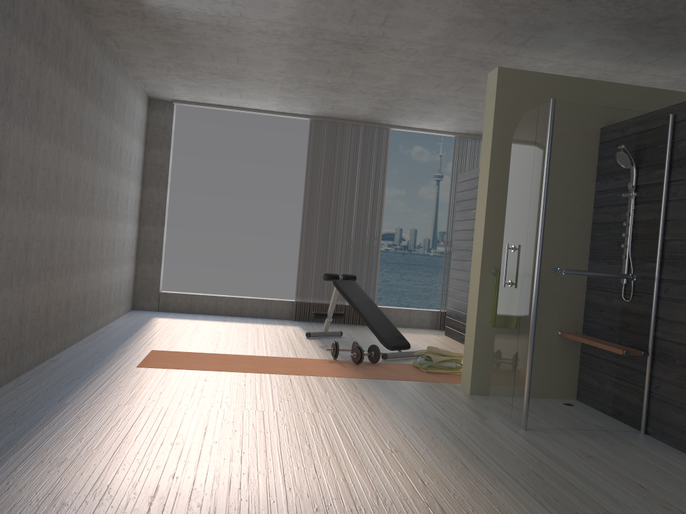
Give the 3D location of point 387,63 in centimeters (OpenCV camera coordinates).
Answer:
(41, -178, 547)

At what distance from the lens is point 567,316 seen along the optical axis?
374 centimetres

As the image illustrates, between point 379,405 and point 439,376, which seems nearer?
point 379,405

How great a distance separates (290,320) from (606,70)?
15.8 ft

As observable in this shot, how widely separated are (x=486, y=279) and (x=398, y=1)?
6.92 feet

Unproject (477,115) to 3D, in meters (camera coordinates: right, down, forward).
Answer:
(1.62, -1.70, 7.15)

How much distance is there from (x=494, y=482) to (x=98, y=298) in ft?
14.8

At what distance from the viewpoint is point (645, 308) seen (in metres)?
3.82

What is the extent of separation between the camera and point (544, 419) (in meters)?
3.73

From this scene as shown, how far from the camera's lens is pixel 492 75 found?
15.2ft

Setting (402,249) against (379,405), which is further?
(402,249)

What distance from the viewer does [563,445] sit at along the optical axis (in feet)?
11.4

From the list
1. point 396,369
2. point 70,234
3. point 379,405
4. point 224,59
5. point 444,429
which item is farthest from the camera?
point 224,59

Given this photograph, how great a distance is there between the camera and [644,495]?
2.79 m

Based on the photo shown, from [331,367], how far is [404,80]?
9.61ft

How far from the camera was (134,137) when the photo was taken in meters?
7.04

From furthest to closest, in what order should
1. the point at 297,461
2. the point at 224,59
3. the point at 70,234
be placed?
the point at 224,59
the point at 70,234
the point at 297,461

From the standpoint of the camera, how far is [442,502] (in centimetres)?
252

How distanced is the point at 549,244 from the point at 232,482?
235 centimetres

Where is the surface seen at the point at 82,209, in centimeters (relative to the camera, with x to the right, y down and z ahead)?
(-225, -41, 514)

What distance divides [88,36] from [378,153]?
4.15 m

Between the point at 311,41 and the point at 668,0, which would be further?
the point at 311,41

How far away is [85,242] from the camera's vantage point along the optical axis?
5.31 m
